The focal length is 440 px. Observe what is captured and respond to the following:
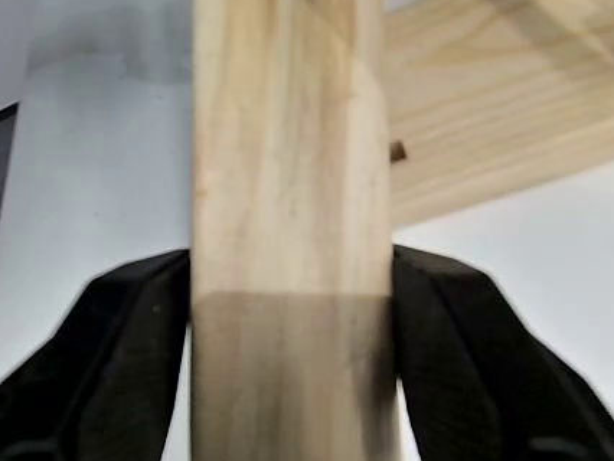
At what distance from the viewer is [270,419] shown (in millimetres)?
78

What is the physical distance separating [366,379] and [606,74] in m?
0.20

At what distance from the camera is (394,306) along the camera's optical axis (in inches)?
3.38

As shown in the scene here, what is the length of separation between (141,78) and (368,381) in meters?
0.35

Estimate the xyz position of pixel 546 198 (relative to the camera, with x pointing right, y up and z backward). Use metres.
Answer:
(0.107, 0.014, -0.207)

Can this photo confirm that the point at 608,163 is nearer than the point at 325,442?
No

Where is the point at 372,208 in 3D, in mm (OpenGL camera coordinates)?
(13, 4, -87)

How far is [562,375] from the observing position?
5.9 centimetres

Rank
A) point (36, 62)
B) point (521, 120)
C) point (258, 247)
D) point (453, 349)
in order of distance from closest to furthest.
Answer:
point (453, 349)
point (258, 247)
point (521, 120)
point (36, 62)

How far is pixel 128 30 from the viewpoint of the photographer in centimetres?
41.3

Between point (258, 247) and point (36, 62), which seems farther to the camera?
point (36, 62)

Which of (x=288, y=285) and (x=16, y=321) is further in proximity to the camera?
(x=16, y=321)

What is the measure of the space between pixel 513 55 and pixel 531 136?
53mm

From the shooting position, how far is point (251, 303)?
0.08 meters

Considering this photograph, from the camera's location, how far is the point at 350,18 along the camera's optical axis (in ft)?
0.30

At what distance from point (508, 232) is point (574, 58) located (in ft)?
0.29

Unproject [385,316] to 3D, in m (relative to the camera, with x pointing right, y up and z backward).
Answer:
(0.015, -0.016, -0.084)

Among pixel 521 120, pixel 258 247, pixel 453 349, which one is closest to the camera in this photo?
pixel 453 349

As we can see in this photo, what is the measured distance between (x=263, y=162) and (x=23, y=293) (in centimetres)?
25.7

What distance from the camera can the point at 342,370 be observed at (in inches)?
3.20

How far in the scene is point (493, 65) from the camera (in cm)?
22.6

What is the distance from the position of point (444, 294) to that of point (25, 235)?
0.32 meters

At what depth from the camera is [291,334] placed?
0.08 metres
